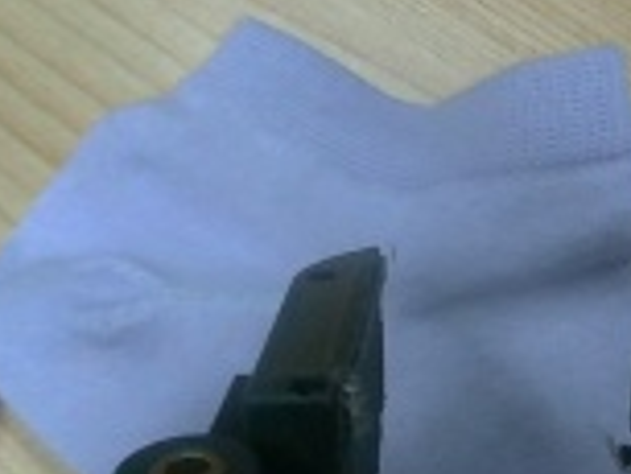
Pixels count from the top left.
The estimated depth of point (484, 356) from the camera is 11.4 cm.
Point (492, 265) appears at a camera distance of 11.6 cm.
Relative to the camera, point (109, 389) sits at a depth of 12.8 cm.
